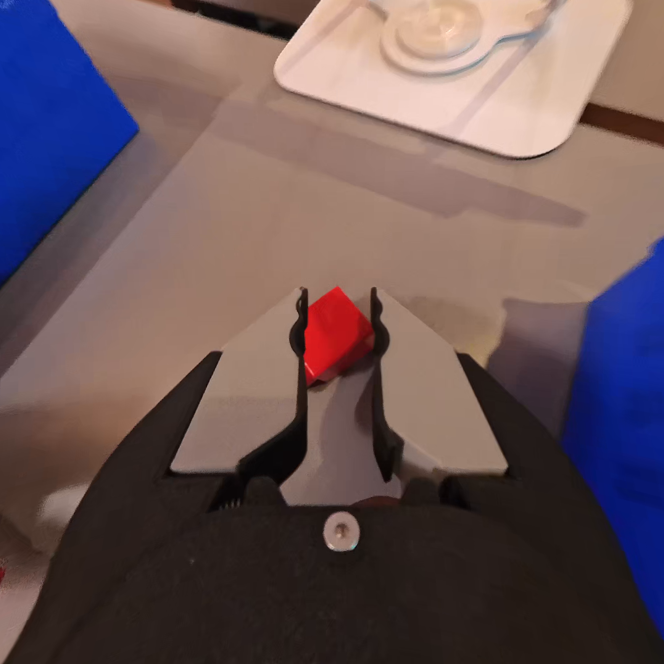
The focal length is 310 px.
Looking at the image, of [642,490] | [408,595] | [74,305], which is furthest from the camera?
[74,305]

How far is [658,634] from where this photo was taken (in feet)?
0.14

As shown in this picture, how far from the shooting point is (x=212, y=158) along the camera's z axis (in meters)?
0.23

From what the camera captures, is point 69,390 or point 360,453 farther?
point 69,390

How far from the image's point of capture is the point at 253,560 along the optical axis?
0.05 meters

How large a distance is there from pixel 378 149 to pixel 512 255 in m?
0.12

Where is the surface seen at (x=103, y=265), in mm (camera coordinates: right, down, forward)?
(-165, -49, 227)

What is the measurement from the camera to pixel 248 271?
204 mm

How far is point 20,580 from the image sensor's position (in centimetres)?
18.1

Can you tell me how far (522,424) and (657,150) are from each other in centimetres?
22.7

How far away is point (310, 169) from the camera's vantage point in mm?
217

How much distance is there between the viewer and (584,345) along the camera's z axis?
152 millimetres

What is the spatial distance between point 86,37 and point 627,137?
0.48 m

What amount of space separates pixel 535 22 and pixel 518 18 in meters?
0.01

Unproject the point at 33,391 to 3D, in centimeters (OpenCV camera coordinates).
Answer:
(-19.6, 3.9, 21.0)

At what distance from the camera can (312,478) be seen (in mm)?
166

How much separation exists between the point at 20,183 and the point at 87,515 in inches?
10.38

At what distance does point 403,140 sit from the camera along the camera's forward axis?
0.686 feet

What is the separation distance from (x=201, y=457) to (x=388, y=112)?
246 mm

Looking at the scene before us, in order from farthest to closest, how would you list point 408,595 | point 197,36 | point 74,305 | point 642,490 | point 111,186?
1. point 197,36
2. point 111,186
3. point 74,305
4. point 642,490
5. point 408,595

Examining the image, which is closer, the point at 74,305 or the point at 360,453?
the point at 360,453

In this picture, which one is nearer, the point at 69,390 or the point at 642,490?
the point at 642,490

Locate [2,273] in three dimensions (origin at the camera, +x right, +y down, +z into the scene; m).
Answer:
(-0.242, -0.044, 0.232)
